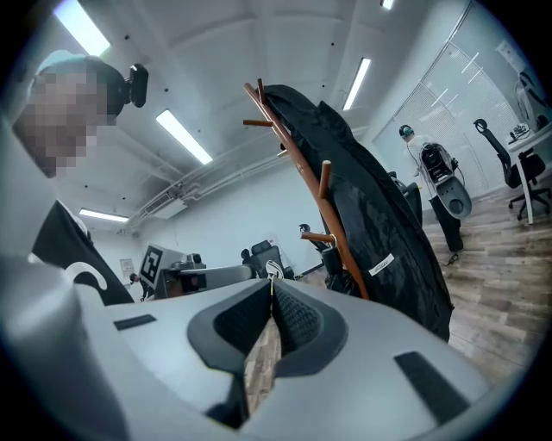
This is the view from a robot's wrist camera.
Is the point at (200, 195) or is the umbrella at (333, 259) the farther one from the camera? point at (200, 195)
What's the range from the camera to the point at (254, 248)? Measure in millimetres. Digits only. 2254
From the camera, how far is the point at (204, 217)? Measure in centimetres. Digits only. 330.4
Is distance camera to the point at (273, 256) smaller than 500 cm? yes
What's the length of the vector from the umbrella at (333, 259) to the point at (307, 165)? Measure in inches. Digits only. 9.7
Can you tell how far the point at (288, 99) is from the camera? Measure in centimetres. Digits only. 32.8
